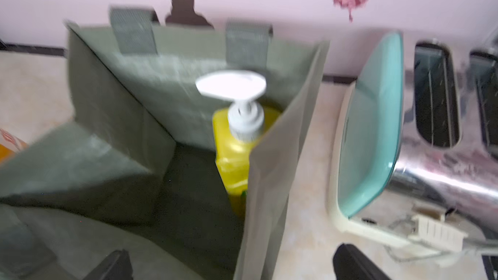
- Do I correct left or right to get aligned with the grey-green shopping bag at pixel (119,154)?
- Left.
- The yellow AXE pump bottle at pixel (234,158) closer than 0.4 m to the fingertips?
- Yes.
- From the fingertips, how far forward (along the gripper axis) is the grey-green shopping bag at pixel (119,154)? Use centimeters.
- 16.9 cm.
